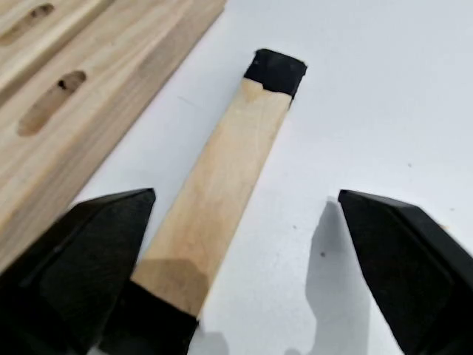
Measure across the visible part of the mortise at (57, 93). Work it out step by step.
Real span ≈ 3.8 cm
Opposite edges: (20, 135), (79, 71)
Span in the image = √((79 - 20)² + (135 - 71)²) = 87 px
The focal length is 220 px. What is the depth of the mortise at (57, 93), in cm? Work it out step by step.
Distance from the camera = focal length · real span / span in the image = 220 · 3.8 / 87 = 9.6 cm
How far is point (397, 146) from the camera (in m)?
0.118
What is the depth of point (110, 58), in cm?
10.7
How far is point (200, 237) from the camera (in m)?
0.085
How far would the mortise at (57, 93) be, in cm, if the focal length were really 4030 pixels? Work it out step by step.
Distance from the camera = focal length · real span / span in the image = 4030 · 3.8 / 87 = 176.0 cm
